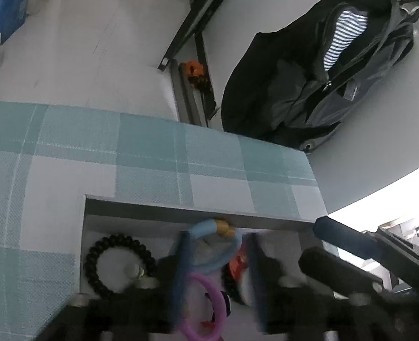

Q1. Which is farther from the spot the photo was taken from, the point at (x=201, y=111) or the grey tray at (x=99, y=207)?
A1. Farther: the point at (x=201, y=111)

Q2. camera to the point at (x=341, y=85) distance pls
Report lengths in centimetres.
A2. 31.3 centimeters from the camera.

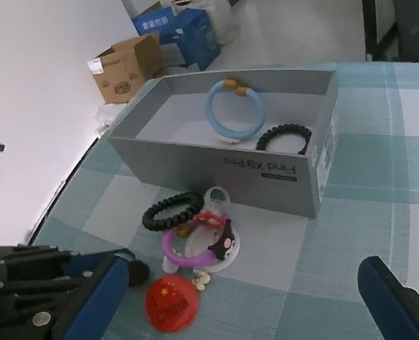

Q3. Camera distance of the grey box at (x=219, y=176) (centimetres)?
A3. 19.7 centimeters, roughly.

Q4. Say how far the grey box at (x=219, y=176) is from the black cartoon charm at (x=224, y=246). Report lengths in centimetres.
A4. 5.0 centimeters or so.

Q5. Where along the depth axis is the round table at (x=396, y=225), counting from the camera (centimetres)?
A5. The depth is 15.2 centimeters.

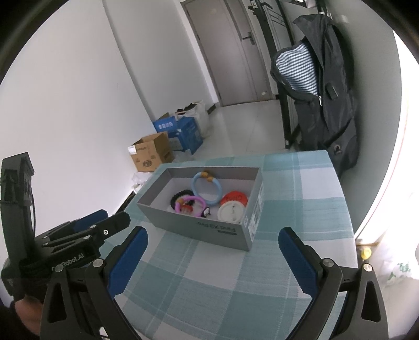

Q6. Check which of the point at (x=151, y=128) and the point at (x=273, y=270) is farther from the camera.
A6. That would be the point at (x=151, y=128).

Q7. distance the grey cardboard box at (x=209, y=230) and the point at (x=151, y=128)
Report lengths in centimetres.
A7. They're about 129.9 centimeters apart.

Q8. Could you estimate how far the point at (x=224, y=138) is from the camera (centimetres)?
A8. About 145.2 centimeters.

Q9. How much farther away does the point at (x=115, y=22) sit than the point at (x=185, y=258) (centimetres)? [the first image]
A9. About 87.2 centimeters.

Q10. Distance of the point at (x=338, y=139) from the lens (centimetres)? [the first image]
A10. The depth is 41.1 centimeters.

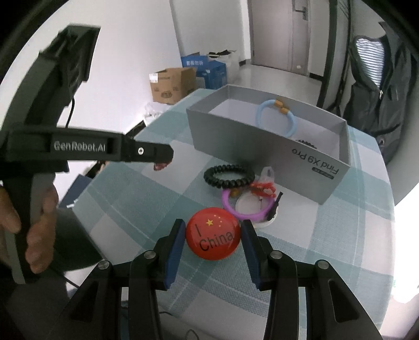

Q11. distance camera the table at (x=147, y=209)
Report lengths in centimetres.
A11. It's about 16.5 centimeters away.

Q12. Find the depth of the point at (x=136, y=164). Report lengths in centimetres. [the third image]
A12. About 108.2 centimeters from the camera.

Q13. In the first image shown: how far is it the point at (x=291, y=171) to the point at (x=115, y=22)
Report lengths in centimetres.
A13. Looks like 121.9 centimeters.

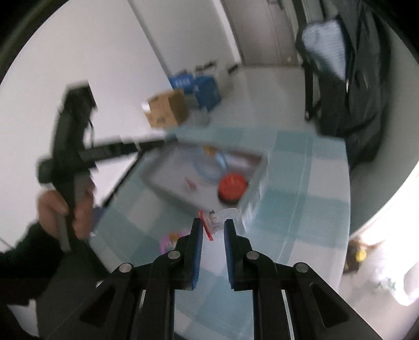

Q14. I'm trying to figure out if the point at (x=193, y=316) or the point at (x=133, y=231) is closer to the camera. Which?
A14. The point at (x=193, y=316) is closer.

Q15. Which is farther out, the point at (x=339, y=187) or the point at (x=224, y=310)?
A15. The point at (x=339, y=187) is deeper.

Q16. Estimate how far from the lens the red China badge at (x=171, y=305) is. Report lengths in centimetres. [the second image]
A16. It's about 17.2 centimeters away.

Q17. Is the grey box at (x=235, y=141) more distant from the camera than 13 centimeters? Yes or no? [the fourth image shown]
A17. Yes

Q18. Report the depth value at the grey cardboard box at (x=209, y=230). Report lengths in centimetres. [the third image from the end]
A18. I'd estimate 18.6 centimeters.

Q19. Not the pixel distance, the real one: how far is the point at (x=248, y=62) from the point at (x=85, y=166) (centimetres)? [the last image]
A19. Roughly 255.6 centimeters in a straight line.

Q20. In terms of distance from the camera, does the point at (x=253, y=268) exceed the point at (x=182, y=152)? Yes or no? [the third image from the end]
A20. No

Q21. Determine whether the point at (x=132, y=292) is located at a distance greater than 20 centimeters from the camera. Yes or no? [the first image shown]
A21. No

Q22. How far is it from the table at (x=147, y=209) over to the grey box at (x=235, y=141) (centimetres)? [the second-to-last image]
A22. About 12.1 centimeters.

